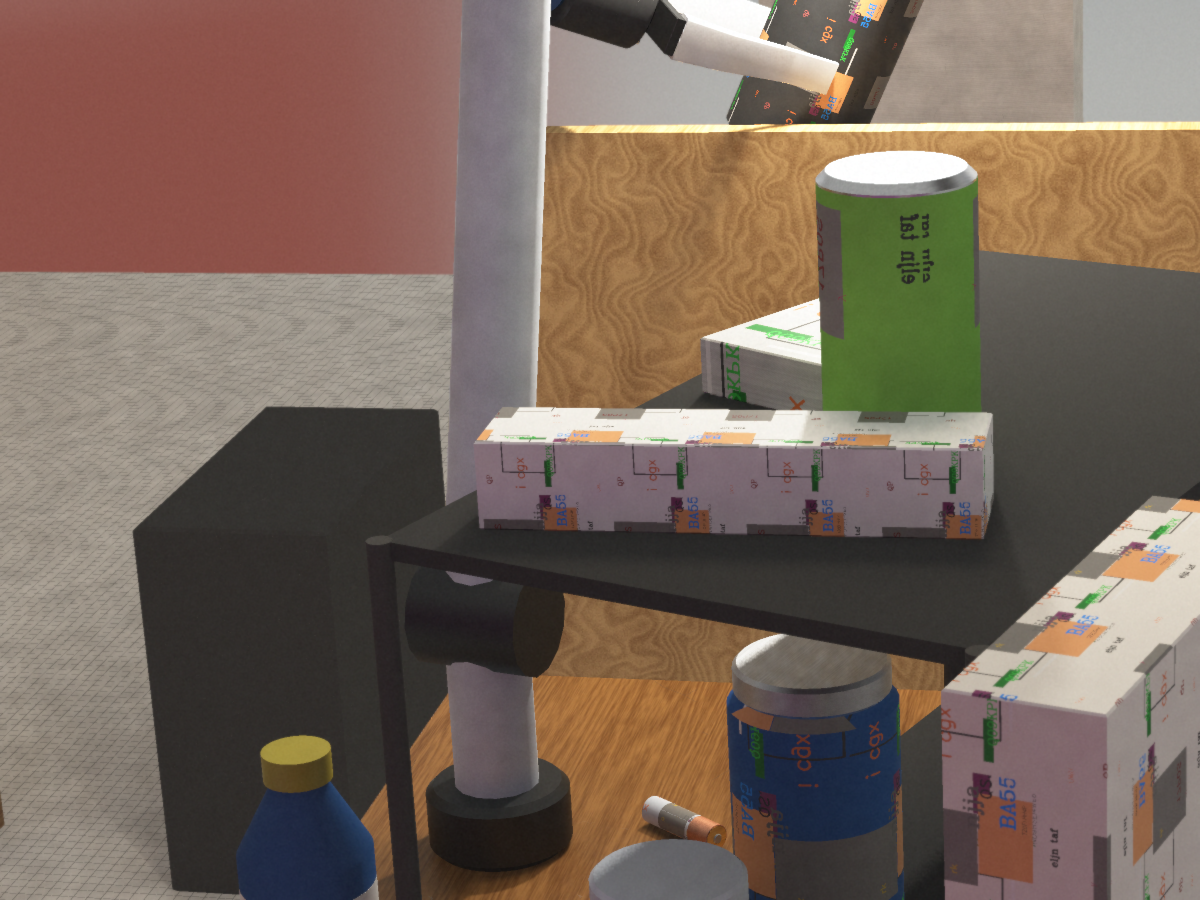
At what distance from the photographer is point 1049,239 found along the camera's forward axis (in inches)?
67.14

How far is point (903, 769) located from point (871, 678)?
0.23m

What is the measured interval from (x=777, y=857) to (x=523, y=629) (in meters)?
0.18

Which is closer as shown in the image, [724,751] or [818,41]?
[724,751]

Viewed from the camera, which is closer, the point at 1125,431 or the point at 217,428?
the point at 1125,431

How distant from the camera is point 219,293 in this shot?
238.10 inches

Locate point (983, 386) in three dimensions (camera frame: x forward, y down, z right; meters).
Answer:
(1.311, -0.028, 0.172)

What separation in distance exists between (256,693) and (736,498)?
2.25 metres

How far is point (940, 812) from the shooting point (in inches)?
58.52

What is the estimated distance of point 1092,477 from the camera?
1.19 metres

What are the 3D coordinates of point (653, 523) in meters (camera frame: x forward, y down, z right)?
(1.150, 0.029, 0.021)

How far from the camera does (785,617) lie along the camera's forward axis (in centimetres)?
106.2

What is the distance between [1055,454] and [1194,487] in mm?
68

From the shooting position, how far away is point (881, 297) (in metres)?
1.18

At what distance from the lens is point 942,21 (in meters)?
3.87

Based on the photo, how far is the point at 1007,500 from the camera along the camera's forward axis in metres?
1.17

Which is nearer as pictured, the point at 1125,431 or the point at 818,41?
the point at 1125,431
